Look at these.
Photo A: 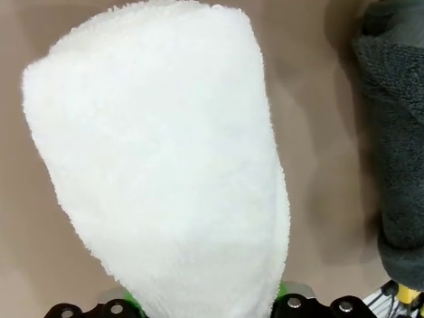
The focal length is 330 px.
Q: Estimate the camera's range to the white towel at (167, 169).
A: Its depth is about 3.1 in.
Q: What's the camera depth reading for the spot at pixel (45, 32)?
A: About 4.9 in.
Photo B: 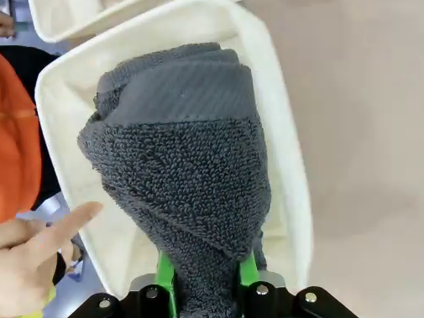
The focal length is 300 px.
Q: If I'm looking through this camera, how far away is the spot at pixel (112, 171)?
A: Close to 4.2 in.
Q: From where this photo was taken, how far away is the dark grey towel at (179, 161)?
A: Its depth is about 4.2 in.
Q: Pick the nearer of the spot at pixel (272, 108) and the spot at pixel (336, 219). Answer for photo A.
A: The spot at pixel (272, 108), I think.
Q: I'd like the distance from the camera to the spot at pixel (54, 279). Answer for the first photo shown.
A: 6.2 in from the camera.
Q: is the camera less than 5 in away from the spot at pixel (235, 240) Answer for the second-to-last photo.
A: Yep.
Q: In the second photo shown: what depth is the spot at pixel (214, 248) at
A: Around 4.5 in.
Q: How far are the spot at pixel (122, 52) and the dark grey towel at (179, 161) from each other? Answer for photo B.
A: Somewhere around 8.4 in.
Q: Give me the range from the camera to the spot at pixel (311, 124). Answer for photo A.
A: 7.3 in or so.
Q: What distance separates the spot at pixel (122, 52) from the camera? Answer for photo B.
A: That's 10.9 in.
